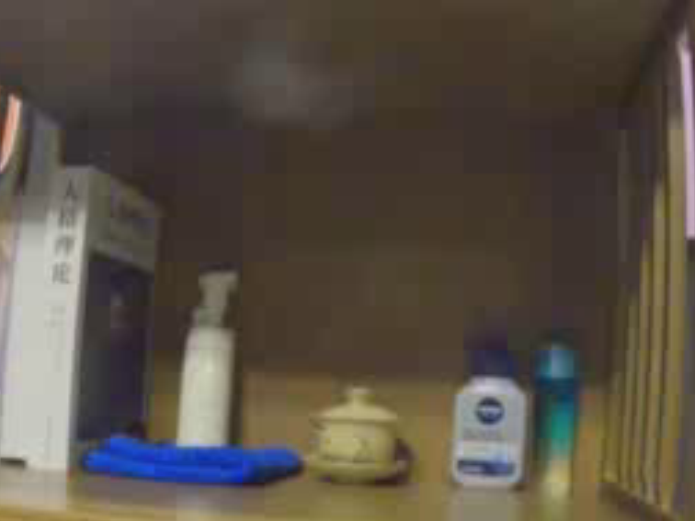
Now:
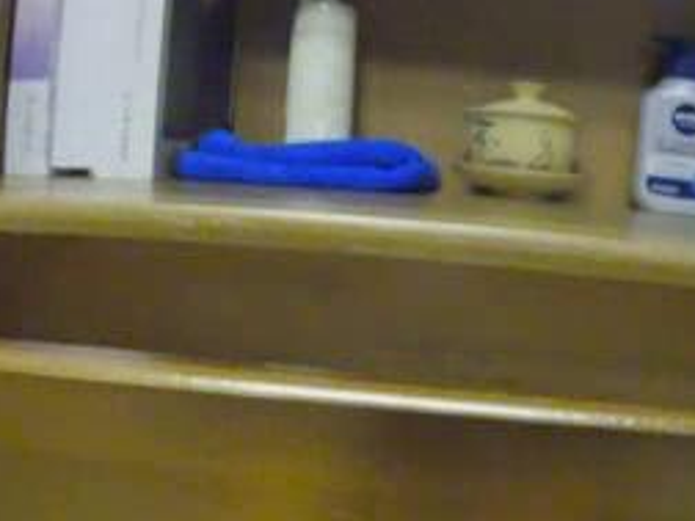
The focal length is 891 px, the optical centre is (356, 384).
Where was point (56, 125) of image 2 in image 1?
[3, 425]
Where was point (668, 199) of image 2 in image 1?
[475, 478]
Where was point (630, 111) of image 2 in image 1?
[447, 405]
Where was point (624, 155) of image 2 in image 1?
[443, 441]
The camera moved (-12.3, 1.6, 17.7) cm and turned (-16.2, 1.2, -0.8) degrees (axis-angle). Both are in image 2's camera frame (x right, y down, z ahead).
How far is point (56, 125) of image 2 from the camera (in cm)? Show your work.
Same point in image 1: (3, 425)
Lens distortion: too large to triangulate
Estimated depth ≈ 47.3 cm
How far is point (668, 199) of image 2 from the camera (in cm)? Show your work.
Same point in image 1: (475, 478)
Lens distortion: too large to triangulate
Estimated depth ≈ 55.4 cm
